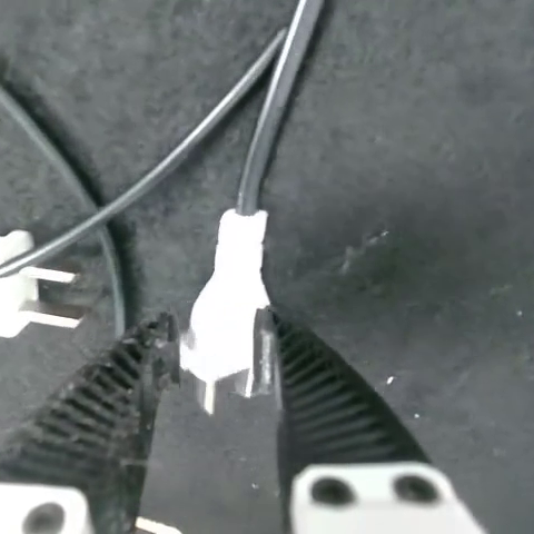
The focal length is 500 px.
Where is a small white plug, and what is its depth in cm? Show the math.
Pixel: (217, 344)
Opposite edges: (195, 302), (255, 316)
Size in the image = √((255 - 195)² + (316 - 302)²) = 62 px
Actual size ≈ 1.5 cm
Distance = focal length × actual size / size in the image = 500 × 1.5 / 62 = 12.1 cm
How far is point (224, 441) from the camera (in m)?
0.153
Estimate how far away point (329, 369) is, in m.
0.102
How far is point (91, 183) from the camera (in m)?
0.109
